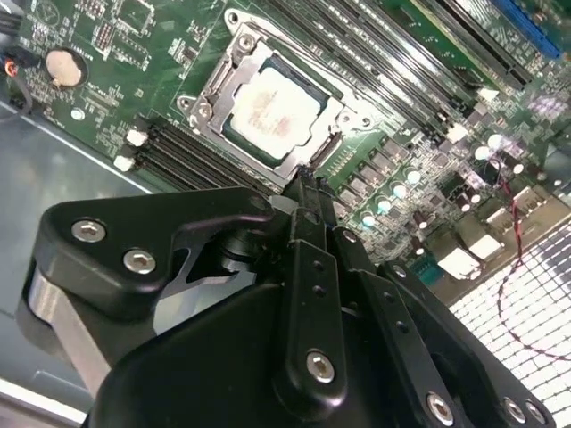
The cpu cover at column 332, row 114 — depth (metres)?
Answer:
In camera coordinates, the cpu cover at column 332, row 114 has a depth of 0.203 m.
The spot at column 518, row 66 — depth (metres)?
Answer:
In camera coordinates, the spot at column 518, row 66 has a depth of 0.182 m.
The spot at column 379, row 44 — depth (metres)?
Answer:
In camera coordinates, the spot at column 379, row 44 has a depth of 0.188 m.
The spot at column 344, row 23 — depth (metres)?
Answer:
In camera coordinates, the spot at column 344, row 23 has a depth of 0.184 m.
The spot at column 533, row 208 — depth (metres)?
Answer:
In camera coordinates, the spot at column 533, row 208 has a depth of 0.215 m.
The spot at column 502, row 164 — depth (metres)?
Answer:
In camera coordinates, the spot at column 502, row 164 has a depth of 0.218 m.
